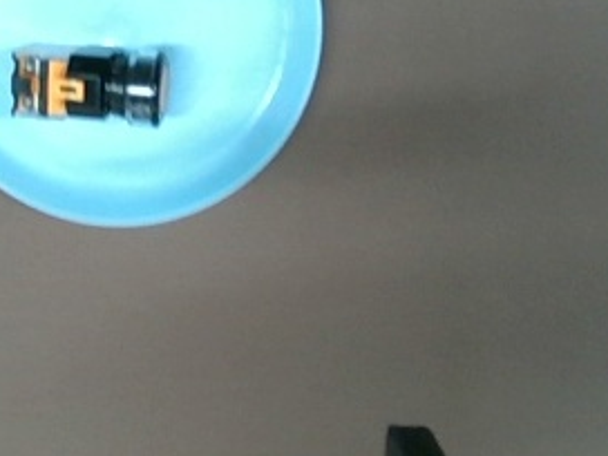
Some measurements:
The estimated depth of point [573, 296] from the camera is 0.480 m.
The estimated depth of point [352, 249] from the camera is 0.453 m.
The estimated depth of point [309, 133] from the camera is 0.428 m.
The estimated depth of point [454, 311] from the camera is 0.473 m.
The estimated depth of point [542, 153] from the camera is 0.449 m.
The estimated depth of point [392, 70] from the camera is 0.423 m.
